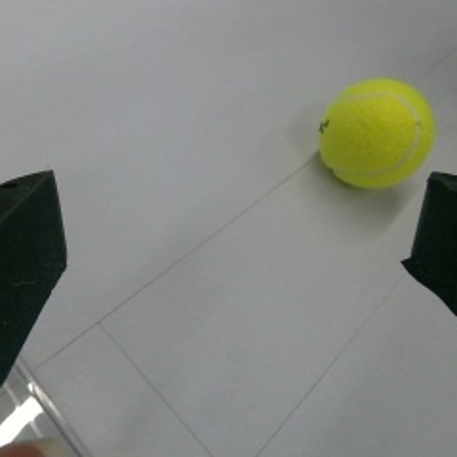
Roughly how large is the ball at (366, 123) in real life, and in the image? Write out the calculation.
Real span ≈ 6.4 cm
Edge pixels: (337, 94), (414, 171)
Span in pixels = √((414 - 337)² + (171 - 94)²) = 109 px
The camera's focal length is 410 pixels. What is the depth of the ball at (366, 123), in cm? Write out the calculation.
Depth = focal length × real span / span in pixels = 410 × 6.4 / 109 = 24.1 cm
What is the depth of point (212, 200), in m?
0.247
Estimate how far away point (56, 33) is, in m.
0.306
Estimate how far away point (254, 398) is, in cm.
18.9
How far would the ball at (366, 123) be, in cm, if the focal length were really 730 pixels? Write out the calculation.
Depth = focal length × real span / span in pixels = 730 × 6.4 / 109 = 42.9 cm
